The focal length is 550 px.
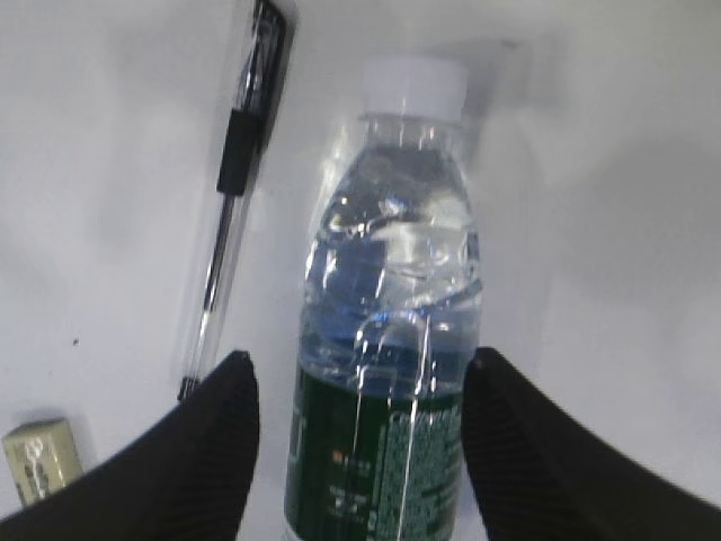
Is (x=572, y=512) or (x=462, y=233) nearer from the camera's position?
(x=572, y=512)

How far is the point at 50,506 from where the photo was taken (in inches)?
2.64

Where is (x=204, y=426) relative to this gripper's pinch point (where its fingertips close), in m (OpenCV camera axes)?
(-0.023, 0.002, -0.035)

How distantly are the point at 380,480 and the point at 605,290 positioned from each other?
11.2 cm

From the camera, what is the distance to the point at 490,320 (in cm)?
21.5

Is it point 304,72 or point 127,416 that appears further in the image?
point 127,416

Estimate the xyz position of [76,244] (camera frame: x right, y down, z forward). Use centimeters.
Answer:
(-11.1, -0.2, 21.6)

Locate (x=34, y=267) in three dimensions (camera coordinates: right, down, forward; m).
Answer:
(-0.129, 0.007, 0.219)

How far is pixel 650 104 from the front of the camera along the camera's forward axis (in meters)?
0.197

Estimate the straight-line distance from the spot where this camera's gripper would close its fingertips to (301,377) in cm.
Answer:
6.0

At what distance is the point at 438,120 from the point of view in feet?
0.522

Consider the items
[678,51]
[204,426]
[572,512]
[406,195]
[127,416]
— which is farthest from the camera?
[127,416]

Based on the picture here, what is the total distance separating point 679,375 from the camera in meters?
0.215

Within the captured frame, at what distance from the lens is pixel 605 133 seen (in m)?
0.200

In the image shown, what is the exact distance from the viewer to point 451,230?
163mm

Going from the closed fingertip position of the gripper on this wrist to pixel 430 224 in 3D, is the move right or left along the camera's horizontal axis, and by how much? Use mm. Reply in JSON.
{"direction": "right", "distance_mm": 21}

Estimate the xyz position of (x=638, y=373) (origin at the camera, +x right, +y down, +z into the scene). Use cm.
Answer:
(10.7, 4.8, 21.6)

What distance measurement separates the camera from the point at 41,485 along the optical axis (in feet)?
0.728

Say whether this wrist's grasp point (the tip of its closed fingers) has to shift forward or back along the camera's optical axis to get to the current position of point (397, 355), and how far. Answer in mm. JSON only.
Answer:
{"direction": "forward", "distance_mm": 38}

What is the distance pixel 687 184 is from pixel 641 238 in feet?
0.081

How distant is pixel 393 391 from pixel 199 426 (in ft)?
0.269

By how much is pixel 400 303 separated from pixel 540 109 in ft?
0.307

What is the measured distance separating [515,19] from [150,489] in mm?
184

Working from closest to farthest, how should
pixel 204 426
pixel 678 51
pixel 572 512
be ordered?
1. pixel 572 512
2. pixel 204 426
3. pixel 678 51

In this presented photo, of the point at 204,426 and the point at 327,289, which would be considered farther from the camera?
the point at 327,289

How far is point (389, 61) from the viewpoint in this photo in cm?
19.6
